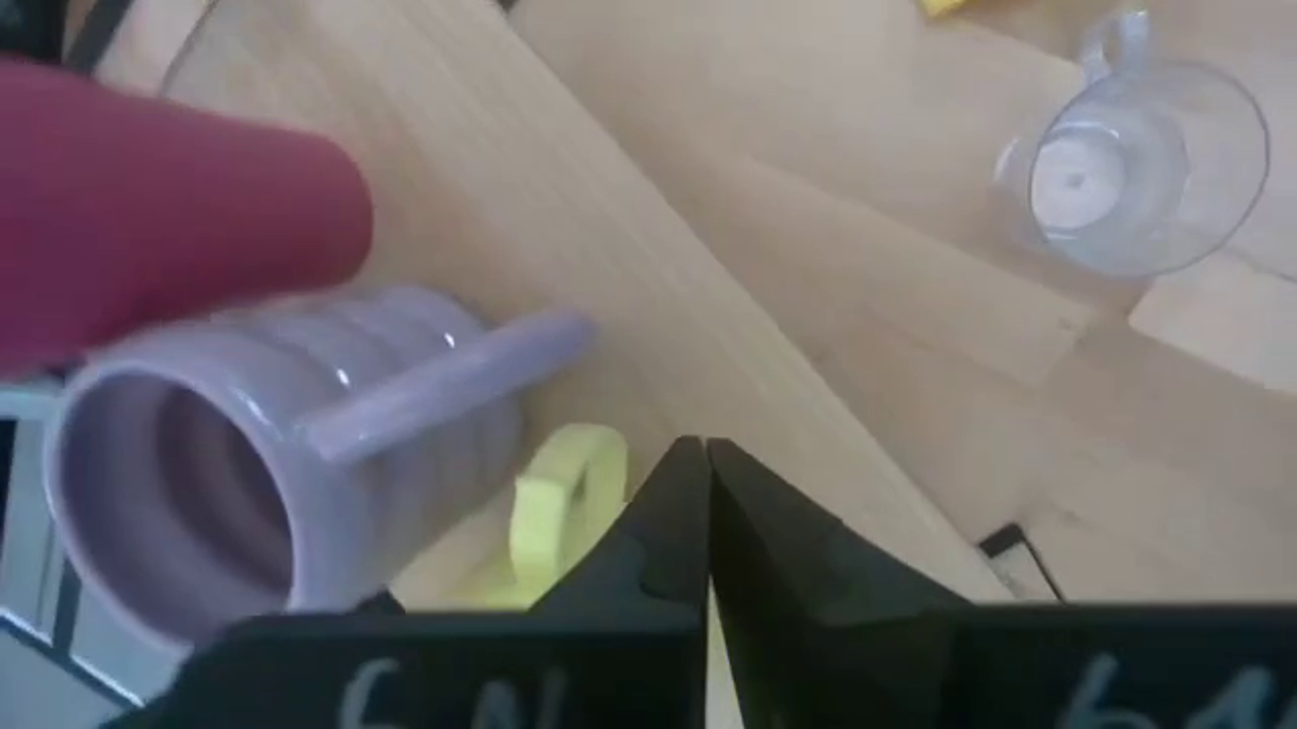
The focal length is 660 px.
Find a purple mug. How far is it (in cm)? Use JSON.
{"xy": [280, 438], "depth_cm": 13.9}
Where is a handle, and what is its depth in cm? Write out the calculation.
Position in the image: (511, 357)
Opposite edges: (311, 448), (589, 322)
Size in the image = sqrt((589 - 311)**2 + (448 - 322)**2) = 305 px
Actual size ~ 6.9 cm
Distance = focal length * actual size / size in the image = 660 * 6.9 / 305 = 14.9 cm
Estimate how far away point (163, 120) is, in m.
0.169
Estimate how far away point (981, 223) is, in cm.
32.4
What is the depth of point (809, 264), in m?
0.350
